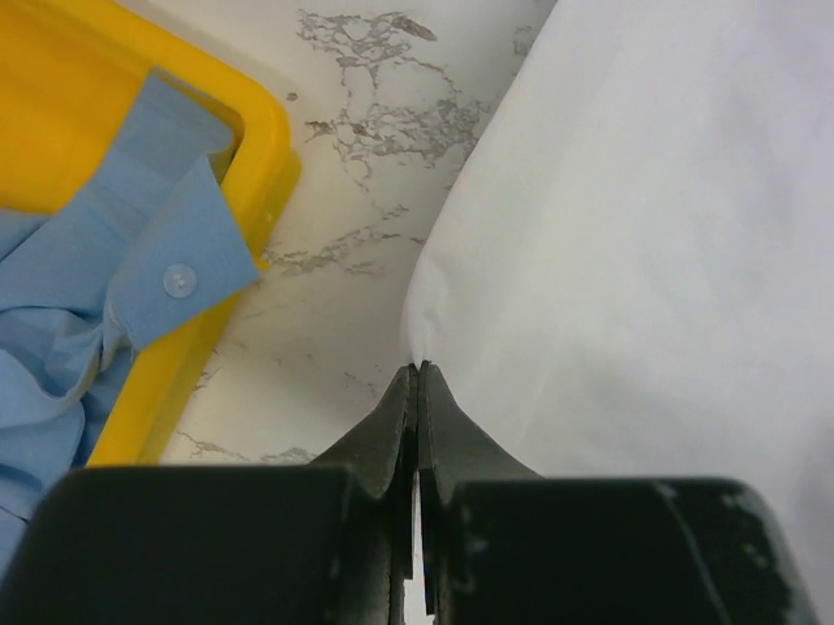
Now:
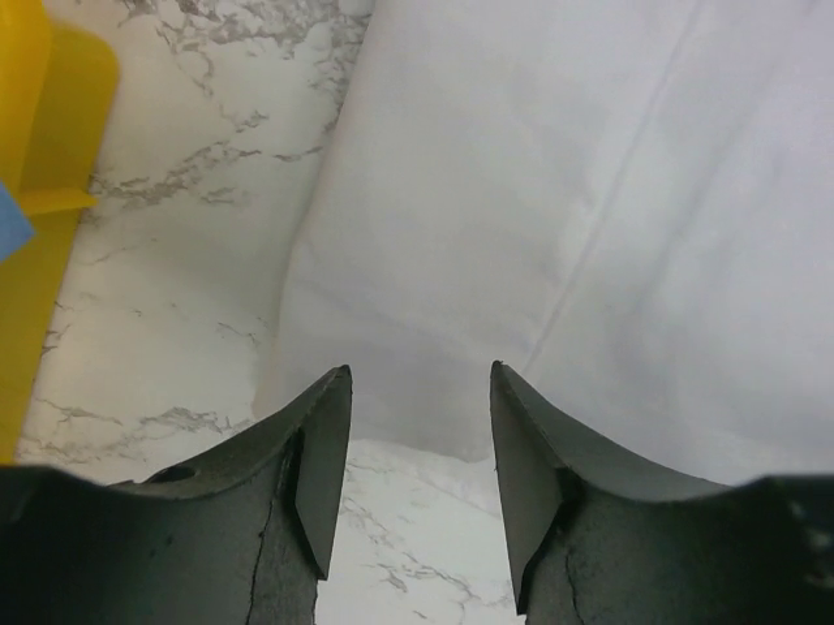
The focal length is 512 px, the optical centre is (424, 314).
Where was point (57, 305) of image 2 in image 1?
[214, 351]
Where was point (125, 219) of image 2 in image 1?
[282, 283]
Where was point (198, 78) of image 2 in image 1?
[359, 179]
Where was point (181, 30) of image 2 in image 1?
[351, 146]
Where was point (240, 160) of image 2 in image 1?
[382, 241]
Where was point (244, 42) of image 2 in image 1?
[397, 155]
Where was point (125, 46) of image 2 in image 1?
[308, 155]
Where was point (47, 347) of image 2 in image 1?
[198, 386]
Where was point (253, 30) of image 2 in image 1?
[405, 147]
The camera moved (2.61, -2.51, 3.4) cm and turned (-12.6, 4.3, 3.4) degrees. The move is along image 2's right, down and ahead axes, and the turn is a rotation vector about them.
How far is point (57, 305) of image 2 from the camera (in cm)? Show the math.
Match in image 1: (214, 351)
Lens distortion: small
With the camera's turn undone = (214, 351) rotated by (12.6, -4.3, -3.4) degrees = (165, 251)
Disparity in x = 165 − 57 = 108 px
Pixels from centre = 165 − 424 = -259 px
Depth = (focal length × move right − pixels from centre × move ahead) / disparity = (512 × 2.61 − (-259) × 3.4) / 108 = (1336.32 − (-880.6)) / 108 = 2216.92 / 108 = 20.5 cm
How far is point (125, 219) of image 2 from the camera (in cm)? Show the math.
Match in image 1: (282, 283)
Lens distortion: small
With the camera's turn undone = (282, 283) rotated by (12.6, -4.3, -3.4) degrees = (228, 175)
Disparity in x = 228 − 125 = 103 px
Pixels from centre = 228 − 424 = -196 px
Depth = (focal length × move right − pixels from centre × move ahead) / disparity = (512 × 2.61 − (-196) × 3.4) / 103 = (1336.32 − (-666.4)) / 103 = 2002.72 / 103 = 19.4 cm
